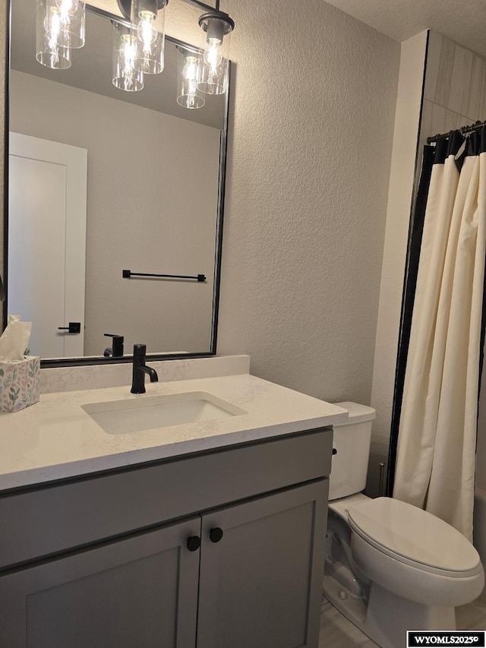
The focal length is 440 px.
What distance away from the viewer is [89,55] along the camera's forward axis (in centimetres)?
141

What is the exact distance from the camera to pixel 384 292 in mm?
2283

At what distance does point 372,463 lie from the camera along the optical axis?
2.30 metres

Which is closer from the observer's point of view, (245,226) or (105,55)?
(105,55)

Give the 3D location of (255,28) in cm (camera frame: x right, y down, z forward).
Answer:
(5, -114, 171)

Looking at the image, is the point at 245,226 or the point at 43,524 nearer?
the point at 43,524

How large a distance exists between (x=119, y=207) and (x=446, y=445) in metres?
1.66

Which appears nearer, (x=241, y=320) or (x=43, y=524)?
(x=43, y=524)

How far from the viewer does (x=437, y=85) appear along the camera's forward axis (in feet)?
7.00

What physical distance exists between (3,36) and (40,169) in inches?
14.6

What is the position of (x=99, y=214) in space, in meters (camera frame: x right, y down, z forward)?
(-0.47, -0.36, 1.46)

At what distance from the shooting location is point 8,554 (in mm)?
870

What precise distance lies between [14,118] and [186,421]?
1.07 m

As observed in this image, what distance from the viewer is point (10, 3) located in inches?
49.8

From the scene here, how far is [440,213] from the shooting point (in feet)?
6.33

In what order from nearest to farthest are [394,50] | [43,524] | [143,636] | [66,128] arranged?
[43,524]
[143,636]
[66,128]
[394,50]

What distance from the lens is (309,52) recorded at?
6.15 ft

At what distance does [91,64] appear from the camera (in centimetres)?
141

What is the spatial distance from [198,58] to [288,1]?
53 cm

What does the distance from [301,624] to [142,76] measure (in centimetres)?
183

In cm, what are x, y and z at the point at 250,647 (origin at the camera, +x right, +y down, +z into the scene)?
(2, 93, 126)

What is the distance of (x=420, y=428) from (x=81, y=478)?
5.23 ft

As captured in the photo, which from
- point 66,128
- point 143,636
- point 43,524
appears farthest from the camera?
point 66,128
